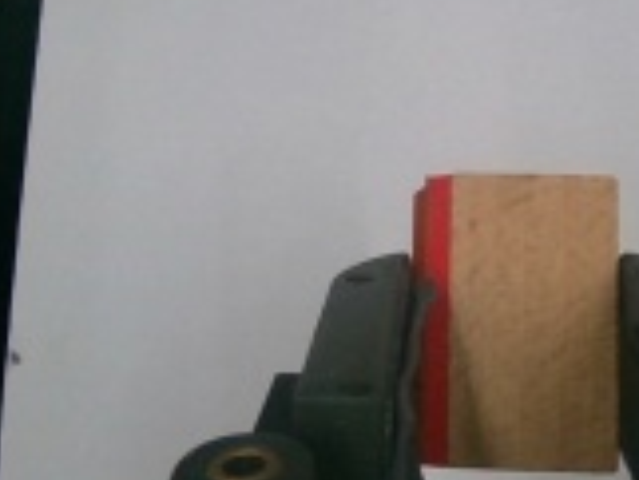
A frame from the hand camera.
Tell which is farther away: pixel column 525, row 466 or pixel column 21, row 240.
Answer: Pixel column 21, row 240
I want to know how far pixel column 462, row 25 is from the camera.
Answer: 211 mm
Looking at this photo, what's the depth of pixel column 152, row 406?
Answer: 181 mm
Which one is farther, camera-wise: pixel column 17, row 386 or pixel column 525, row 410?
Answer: Pixel column 17, row 386
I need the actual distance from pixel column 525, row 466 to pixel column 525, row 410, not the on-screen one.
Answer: 6 mm
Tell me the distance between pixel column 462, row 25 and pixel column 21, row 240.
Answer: 113 mm
